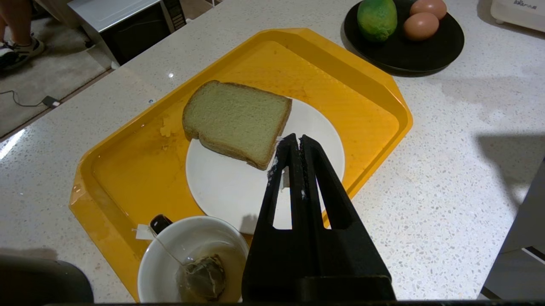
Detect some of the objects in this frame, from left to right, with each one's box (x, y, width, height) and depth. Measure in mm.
microwave oven: [68, 0, 118, 67], 1442 mm
yellow tray: [70, 28, 342, 272], 371 mm
white mug: [138, 216, 111, 87], 235 mm
tea bag: [180, 254, 46, 47], 271 mm
bread slice: [182, 80, 110, 90], 375 mm
white plate: [186, 99, 159, 135], 347 mm
black plate: [344, 0, 121, 75], 465 mm
green avocado: [357, 0, 40, 42], 436 mm
brown egg: [404, 12, 35, 29], 454 mm

